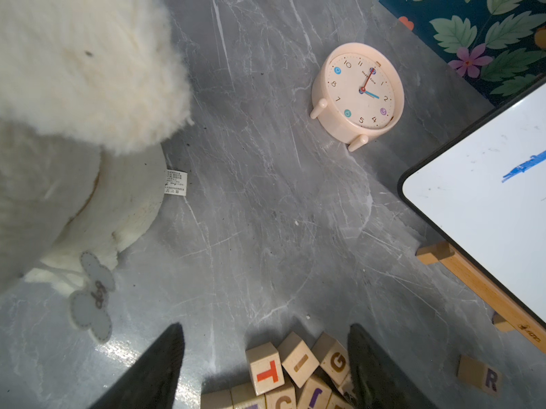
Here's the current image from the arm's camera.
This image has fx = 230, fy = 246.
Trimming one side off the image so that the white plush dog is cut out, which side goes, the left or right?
left
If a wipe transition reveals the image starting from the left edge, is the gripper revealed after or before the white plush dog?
after
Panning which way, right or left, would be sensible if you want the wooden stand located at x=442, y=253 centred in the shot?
right
